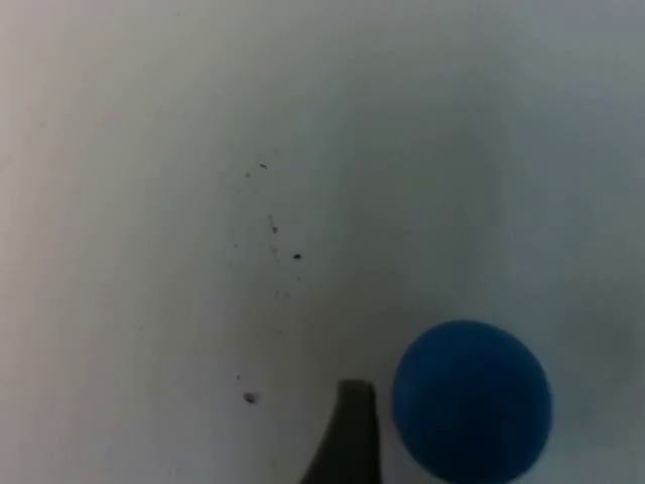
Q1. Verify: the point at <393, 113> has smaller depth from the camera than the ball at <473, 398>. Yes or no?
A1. No

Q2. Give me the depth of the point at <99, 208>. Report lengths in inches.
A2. 8.3 inches

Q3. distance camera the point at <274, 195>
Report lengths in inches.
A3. 8.0 inches

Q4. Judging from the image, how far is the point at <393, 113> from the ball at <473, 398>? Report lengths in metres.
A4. 0.095 metres

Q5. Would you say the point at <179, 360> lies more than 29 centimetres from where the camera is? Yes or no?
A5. No

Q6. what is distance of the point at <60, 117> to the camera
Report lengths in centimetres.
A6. 21.4 centimetres

